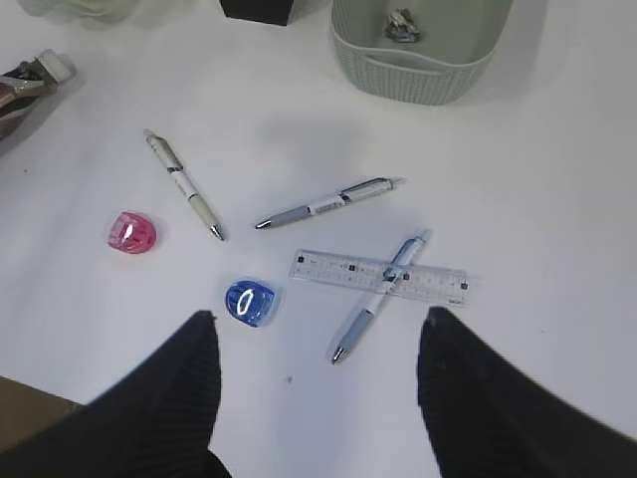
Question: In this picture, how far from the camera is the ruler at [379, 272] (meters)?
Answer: About 0.447 meters from the camera.

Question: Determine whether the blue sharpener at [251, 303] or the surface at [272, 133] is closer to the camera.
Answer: The blue sharpener at [251, 303], by the look of it.

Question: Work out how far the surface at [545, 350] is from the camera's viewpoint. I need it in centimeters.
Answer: Depth: 42.1 centimeters.

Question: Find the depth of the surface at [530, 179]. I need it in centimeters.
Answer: 46.7 centimeters.

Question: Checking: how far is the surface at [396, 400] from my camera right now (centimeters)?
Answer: About 41.9 centimeters.

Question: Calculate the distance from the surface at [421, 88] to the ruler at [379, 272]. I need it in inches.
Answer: About 6.9 inches.

